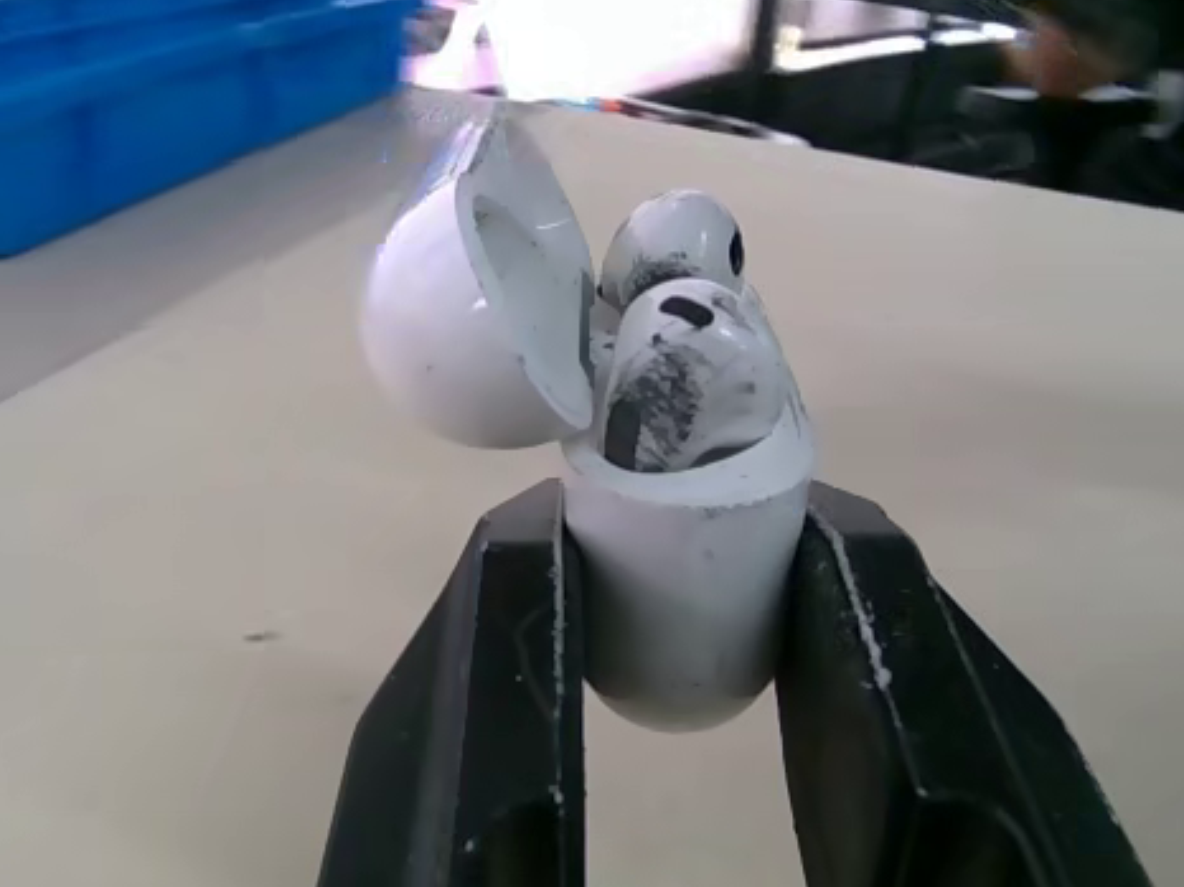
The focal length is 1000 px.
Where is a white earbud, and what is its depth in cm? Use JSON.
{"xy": [677, 232], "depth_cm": 9.3}
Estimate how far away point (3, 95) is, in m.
0.328
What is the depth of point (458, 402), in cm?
7.1
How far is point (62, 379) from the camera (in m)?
0.284
